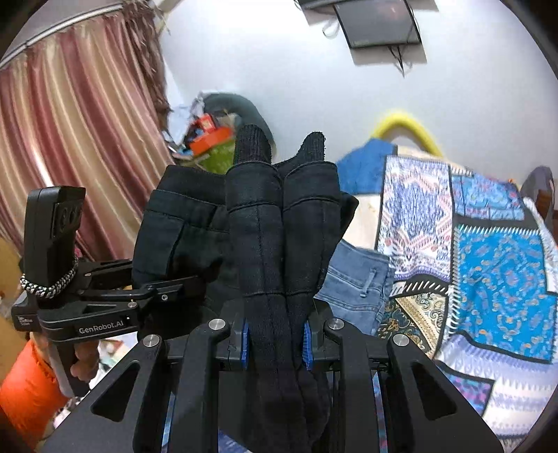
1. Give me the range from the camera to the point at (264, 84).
1.195 m.
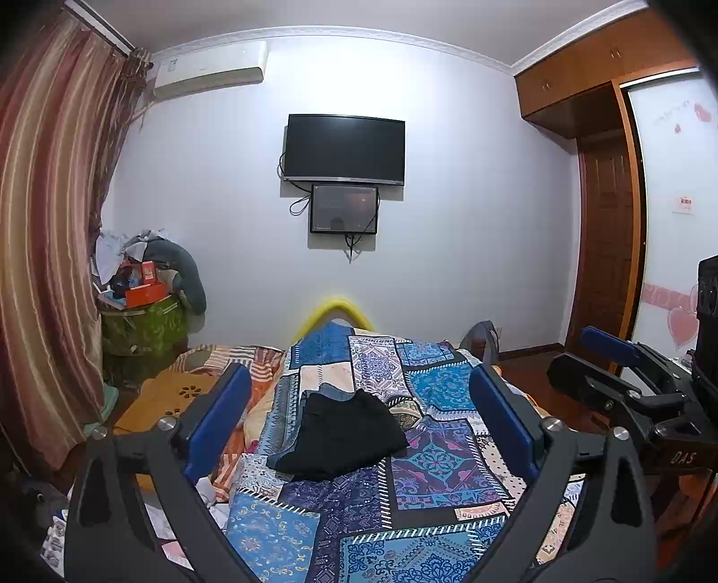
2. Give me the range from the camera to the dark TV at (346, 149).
1.471 m.
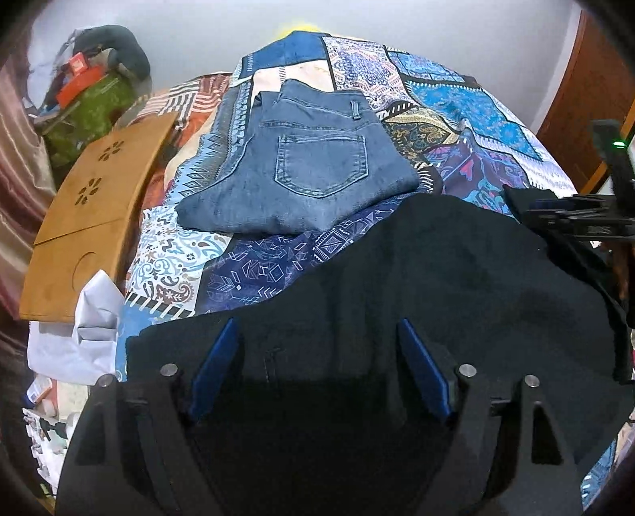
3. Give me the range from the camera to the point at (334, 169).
0.269 m.
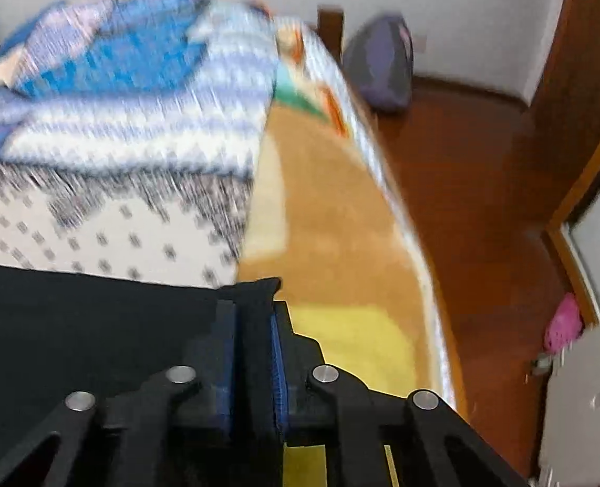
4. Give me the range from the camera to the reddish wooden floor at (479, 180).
1.130 m.
